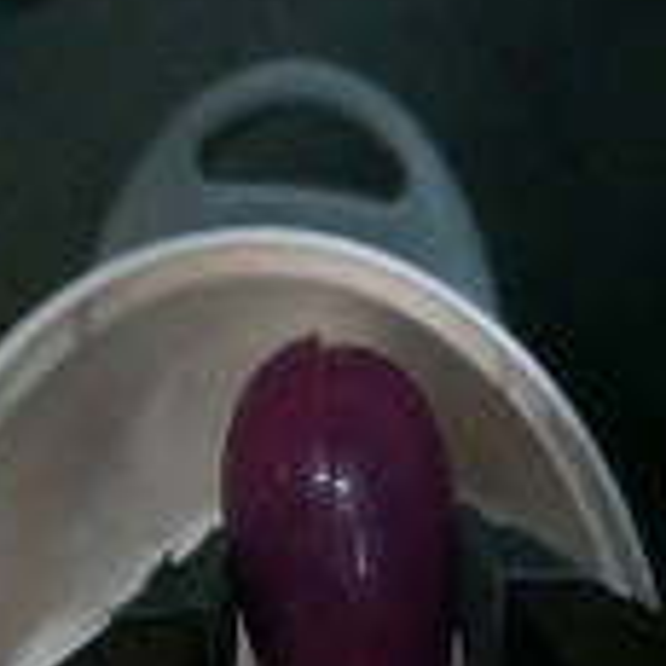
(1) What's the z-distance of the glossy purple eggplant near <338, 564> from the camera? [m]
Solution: About 0.120 metres
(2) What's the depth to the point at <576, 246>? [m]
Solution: About 0.162 metres
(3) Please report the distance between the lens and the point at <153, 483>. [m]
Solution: About 0.155 metres
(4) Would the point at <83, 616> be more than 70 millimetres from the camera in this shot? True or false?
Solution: True
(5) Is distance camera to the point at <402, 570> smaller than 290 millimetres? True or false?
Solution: True
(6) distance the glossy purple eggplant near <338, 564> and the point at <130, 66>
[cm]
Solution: About 8.1 centimetres
